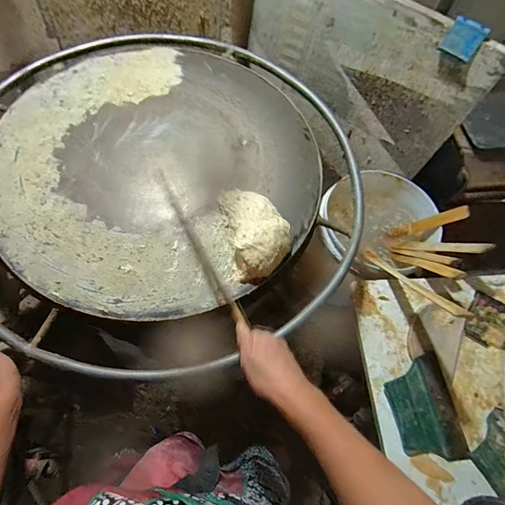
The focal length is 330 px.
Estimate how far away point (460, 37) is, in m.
0.644
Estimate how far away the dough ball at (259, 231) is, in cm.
55.4
